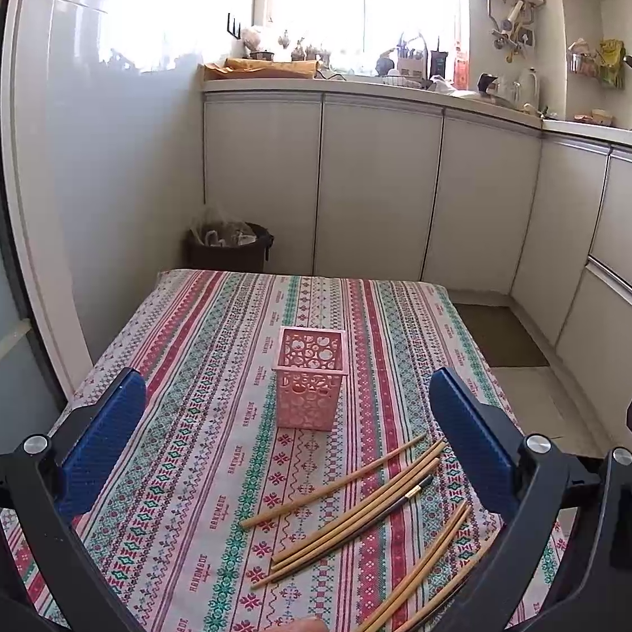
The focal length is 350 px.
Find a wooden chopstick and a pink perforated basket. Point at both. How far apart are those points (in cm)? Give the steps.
Wooden chopstick: pixel (338, 483), depth ~ 30.5 cm
Pink perforated basket: pixel (306, 353), depth ~ 39.7 cm
Difference across the image ~ 12.3 cm
Depth difference = 39.7 - 30.5 = 9.2 cm
Distance = sqrt(difference across the image**2 + depth difference**2) = sqrt(12.3**2 + 9.2**2) = 15.4 cm
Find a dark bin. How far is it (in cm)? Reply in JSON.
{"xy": [247, 258], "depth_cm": 103.8}
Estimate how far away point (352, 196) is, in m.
1.114
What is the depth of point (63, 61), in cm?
45.7
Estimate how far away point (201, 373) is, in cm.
46.0
